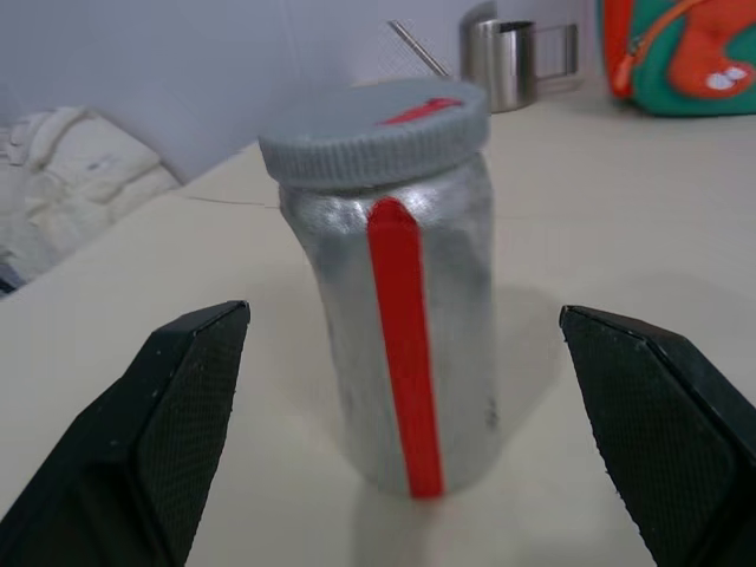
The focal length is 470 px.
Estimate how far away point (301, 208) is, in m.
0.107
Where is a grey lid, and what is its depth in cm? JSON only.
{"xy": [376, 129], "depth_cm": 9.8}
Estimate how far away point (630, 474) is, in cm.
7.7
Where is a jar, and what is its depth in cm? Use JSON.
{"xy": [396, 343], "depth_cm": 11.8}
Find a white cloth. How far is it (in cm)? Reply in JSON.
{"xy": [71, 195], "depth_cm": 88.8}
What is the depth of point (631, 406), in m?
0.076
